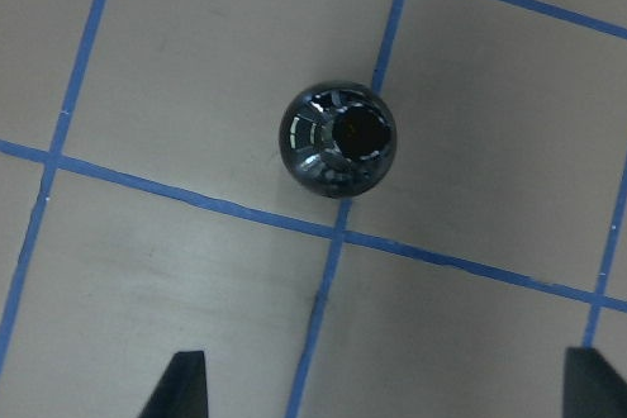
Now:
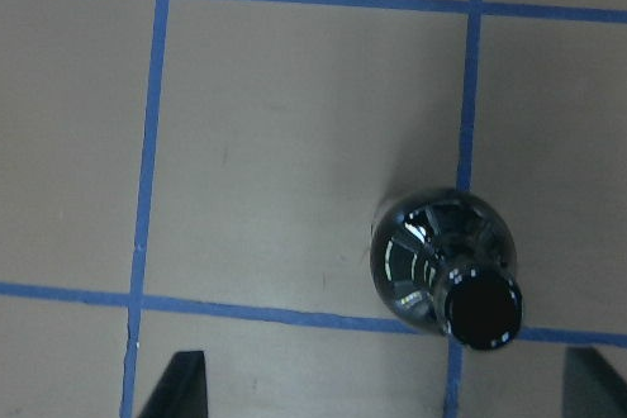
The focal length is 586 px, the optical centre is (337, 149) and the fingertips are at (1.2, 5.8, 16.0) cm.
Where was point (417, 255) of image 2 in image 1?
[316, 123]
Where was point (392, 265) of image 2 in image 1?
[297, 136]
